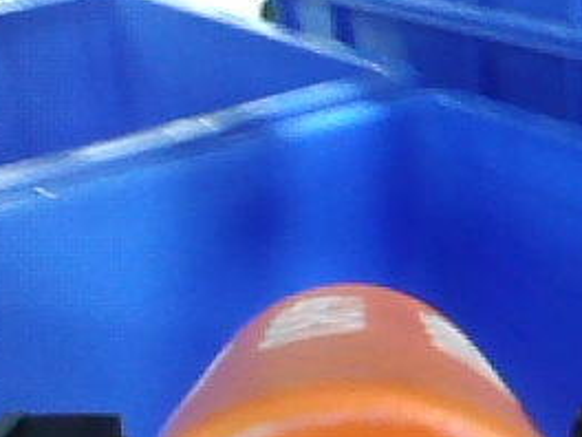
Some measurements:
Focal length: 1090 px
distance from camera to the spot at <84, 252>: 466 mm
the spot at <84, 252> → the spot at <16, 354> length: 51 mm
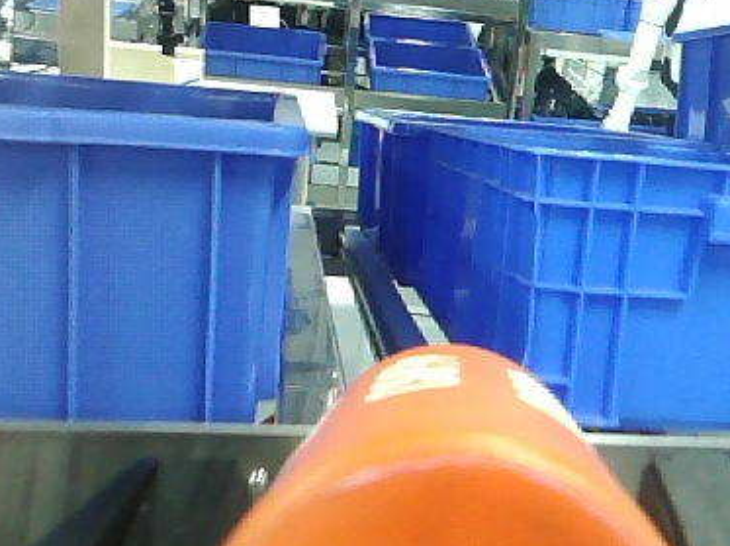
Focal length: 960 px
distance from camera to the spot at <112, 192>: 443 mm
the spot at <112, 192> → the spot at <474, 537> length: 386 mm
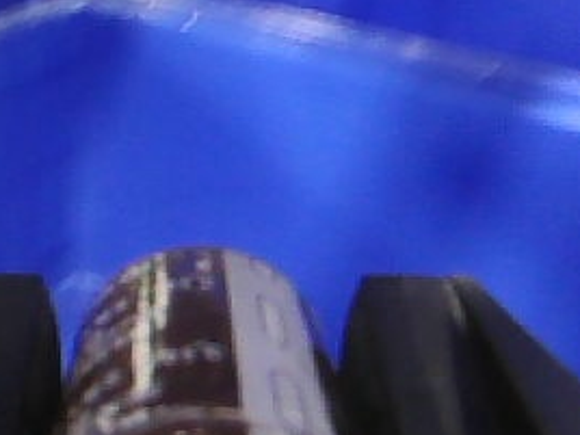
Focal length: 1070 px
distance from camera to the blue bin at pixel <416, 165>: 467 mm
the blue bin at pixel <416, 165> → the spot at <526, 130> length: 50 mm
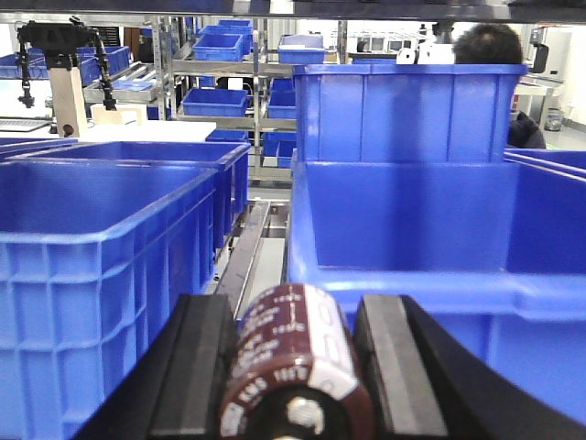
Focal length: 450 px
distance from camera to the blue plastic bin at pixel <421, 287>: 222 mm
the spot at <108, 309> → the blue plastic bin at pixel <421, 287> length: 216 mm
